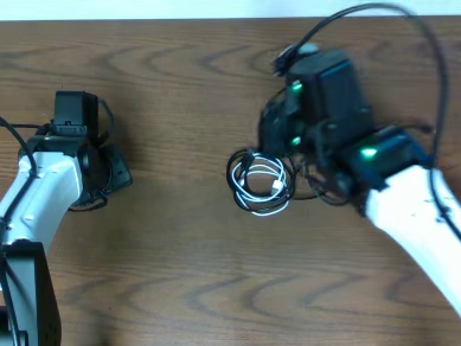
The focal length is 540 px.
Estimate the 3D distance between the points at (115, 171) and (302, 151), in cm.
31.2
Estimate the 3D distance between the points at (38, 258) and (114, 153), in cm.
38.2
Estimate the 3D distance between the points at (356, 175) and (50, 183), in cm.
31.4
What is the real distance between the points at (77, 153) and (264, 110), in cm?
22.9
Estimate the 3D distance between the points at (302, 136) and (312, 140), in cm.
2.8
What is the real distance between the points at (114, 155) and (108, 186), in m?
0.05
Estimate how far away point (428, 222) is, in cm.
47.8
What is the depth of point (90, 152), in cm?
66.7
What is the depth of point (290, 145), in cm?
65.8
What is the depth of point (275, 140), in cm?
67.6
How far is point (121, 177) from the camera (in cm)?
82.3
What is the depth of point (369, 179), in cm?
50.8
